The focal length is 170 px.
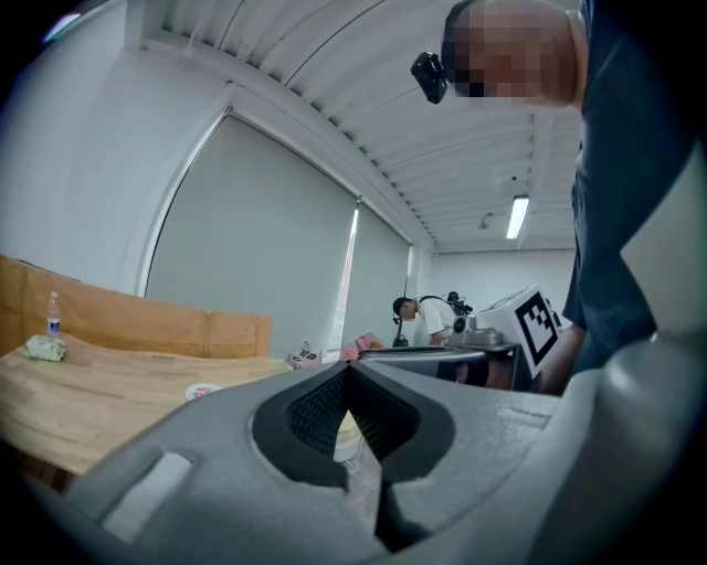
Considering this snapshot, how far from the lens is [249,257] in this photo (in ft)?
4.021

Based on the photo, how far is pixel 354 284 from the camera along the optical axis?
2214 millimetres

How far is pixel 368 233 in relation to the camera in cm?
247.6

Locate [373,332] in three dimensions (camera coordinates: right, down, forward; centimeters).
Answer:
(33.6, 81.7, 253.6)

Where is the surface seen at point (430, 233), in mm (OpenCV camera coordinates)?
(1842, -1130, 3659)

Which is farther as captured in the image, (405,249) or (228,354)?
(405,249)

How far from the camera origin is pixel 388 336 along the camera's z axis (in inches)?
113.04

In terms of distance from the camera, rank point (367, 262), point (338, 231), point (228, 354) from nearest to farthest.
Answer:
point (228, 354) → point (338, 231) → point (367, 262)

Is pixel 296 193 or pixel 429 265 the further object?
pixel 429 265

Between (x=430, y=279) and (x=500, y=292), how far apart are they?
1.623m

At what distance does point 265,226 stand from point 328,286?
91.5 cm

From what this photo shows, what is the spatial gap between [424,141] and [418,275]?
2452 mm

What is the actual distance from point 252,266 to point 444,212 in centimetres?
325.5

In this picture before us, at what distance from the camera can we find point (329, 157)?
1.708 metres

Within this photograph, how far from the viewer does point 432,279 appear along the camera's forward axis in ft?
12.562

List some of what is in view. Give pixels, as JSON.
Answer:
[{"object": "plate", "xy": [202, 390]}]

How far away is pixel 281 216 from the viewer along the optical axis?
56.77 inches

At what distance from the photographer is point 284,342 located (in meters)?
1.446
